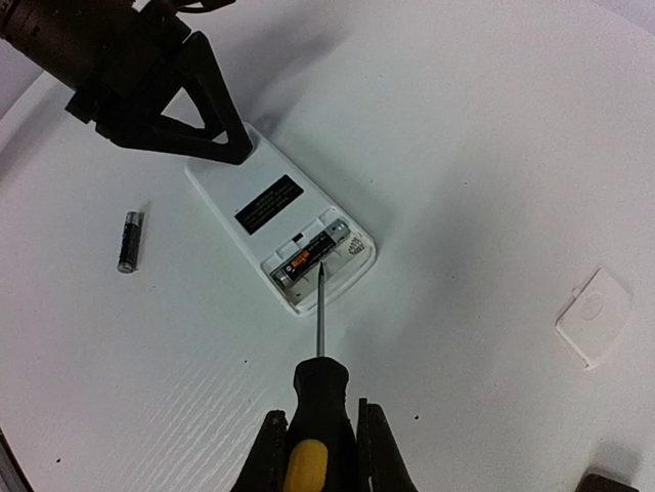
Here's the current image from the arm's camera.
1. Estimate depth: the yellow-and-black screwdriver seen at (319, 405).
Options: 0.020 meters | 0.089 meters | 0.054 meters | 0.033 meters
0.089 meters
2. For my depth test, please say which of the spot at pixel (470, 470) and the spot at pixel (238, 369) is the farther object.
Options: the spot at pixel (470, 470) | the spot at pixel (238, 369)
the spot at pixel (238, 369)
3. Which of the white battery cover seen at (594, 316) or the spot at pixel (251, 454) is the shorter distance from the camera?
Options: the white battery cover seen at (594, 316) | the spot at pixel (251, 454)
the spot at pixel (251, 454)
